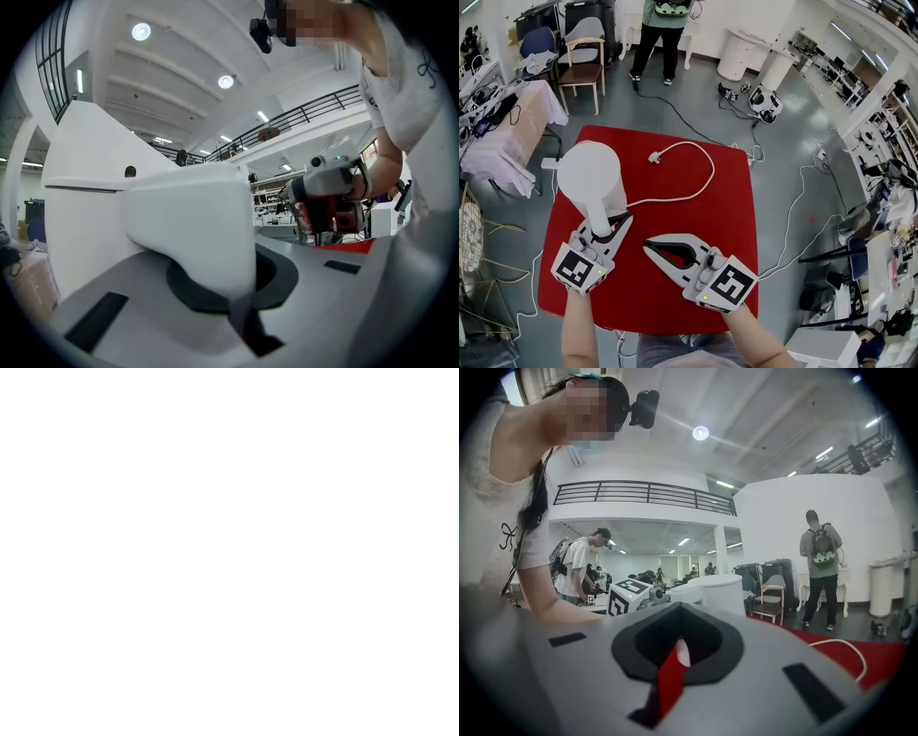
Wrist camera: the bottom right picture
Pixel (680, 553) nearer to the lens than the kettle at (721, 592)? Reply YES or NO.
NO
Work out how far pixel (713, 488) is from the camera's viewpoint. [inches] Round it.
145
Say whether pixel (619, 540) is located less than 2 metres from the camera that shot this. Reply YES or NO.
NO
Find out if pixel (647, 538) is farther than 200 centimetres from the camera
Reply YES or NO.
YES
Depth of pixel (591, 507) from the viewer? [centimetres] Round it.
209
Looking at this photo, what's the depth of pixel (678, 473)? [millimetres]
3147
